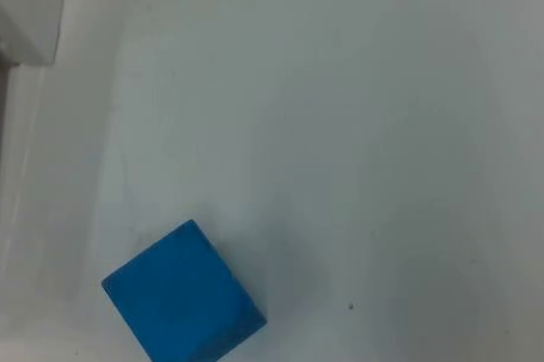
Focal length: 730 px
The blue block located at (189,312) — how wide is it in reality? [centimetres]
4.8 cm.

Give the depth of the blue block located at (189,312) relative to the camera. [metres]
0.307 m.

